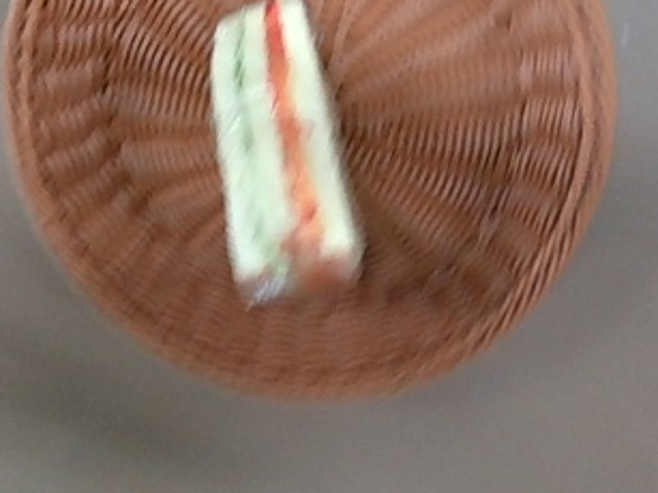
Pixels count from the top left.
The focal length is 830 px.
**Question:** Quick check: width of the sandwich at (286,144)? Round it.
**Answer:** about 5 centimetres

**Question:** Looking at this photo, what's the depth of the reddish-brown woven basket at (71,26)? Round it.
**Answer:** about 41 centimetres

**Question:** Need depth of the sandwich at (286,144) from the camera. Round it.
**Answer:** about 36 centimetres

